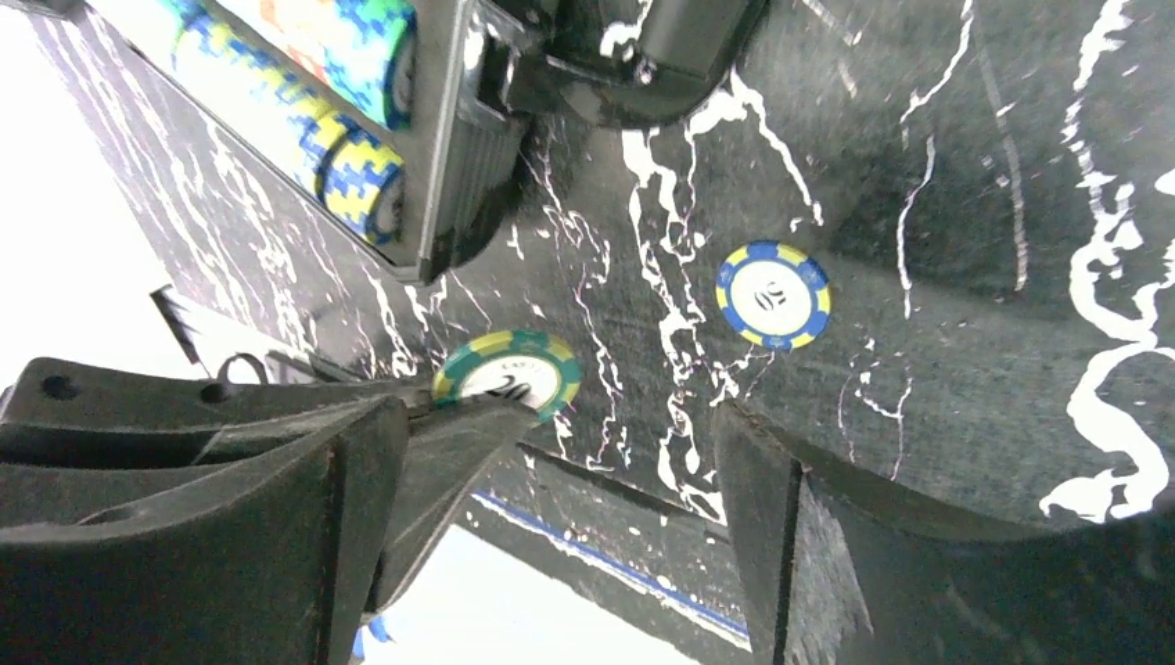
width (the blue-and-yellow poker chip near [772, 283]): 3.9 cm
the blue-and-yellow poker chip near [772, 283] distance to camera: 20.0 cm
